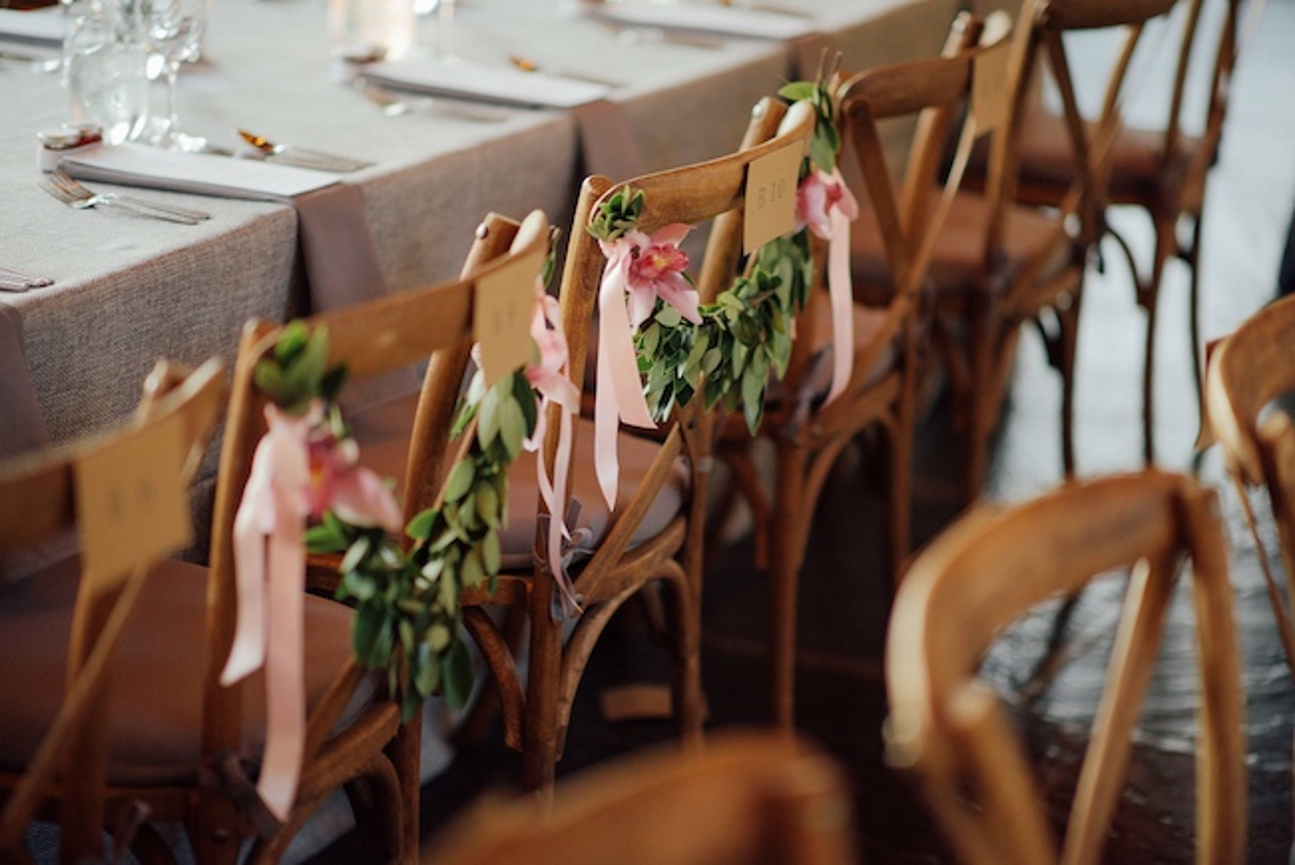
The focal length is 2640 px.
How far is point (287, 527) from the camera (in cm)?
201.0
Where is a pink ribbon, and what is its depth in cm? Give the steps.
Position in the image: (273, 596)
Endpoints: (273, 812), (277, 409)
Span in pixels = √((277 - 273)² + (812 - 409)²) = 403 px
Real span ≈ 30.9 cm
Depth = focal length · real span / span in pixels = 2640 · 30.9 / 403 = 202.4 cm
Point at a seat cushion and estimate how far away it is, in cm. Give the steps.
Position in the image: (522, 481)
Endpoints: (355, 437), (678, 509)
Span in pixels = √((678 - 355)² + (509 - 437)²) = 331 px
Real span ≈ 33.3 cm
Depth = focal length · real span / span in pixels = 2640 · 33.3 / 331 = 265.6 cm
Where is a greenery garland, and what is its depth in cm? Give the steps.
Position in the image: (439, 535)
Endpoints: (323, 331), (447, 702)
Span in pixels = √((447 - 323)² + (702 - 331)²) = 391 px
Real span ≈ 32.7 cm
Depth = focal length · real span / span in pixels = 2640 · 32.7 / 391 = 220.8 cm
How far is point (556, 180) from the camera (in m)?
3.01
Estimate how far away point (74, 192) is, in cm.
259.1
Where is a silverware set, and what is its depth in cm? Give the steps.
Position in the image: (116, 200)
Endpoints: (40, 184), (210, 218)
Span in pixels = √((210 - 40)² + (218 - 184)²) = 173 px
Real span ≈ 17.0 cm
Depth = focal length · real span / span in pixels = 2640 · 17.0 / 173 = 259.4 cm
